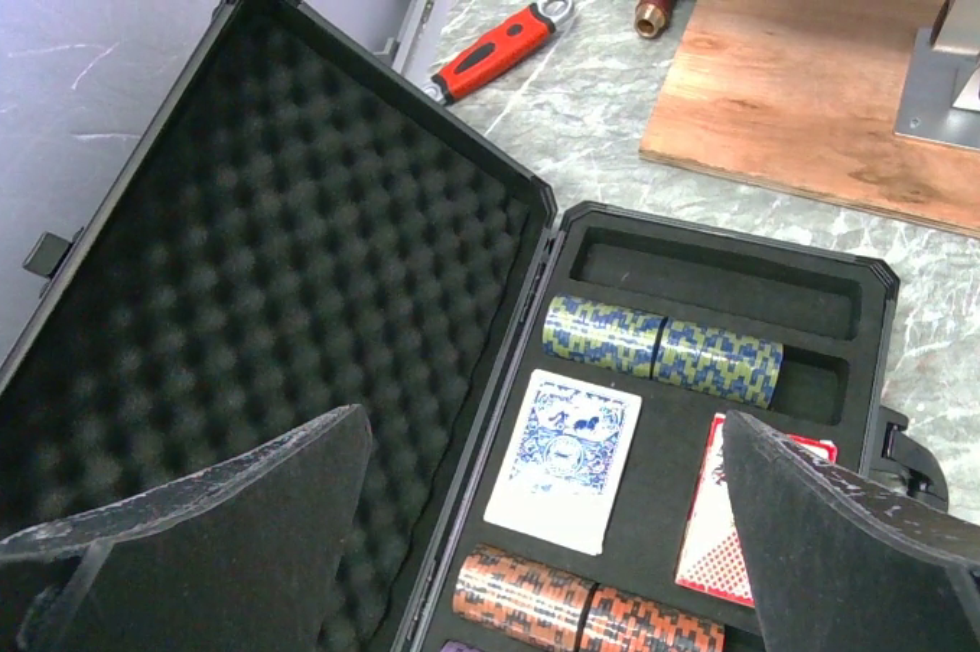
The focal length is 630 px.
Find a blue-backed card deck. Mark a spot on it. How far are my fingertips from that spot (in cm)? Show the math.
Where the fingertips would meet: pixel (542, 423), depth ≈ 14.9 cm
Blue-backed card deck: pixel (563, 462), depth ≈ 34.7 cm
Forward = object depth − fingertip depth = 34.7 − 14.9 = 19.8 cm
Right of the fingertips ≈ 0.3 cm
Down from the fingertips ≈ 4.5 cm
Total distance = √(forward² + right² + down²) = √(19.8² + 0.3² + 4.5²) = 20.3 cm
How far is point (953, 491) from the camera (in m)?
0.369
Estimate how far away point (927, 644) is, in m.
0.065
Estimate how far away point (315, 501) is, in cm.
11.9
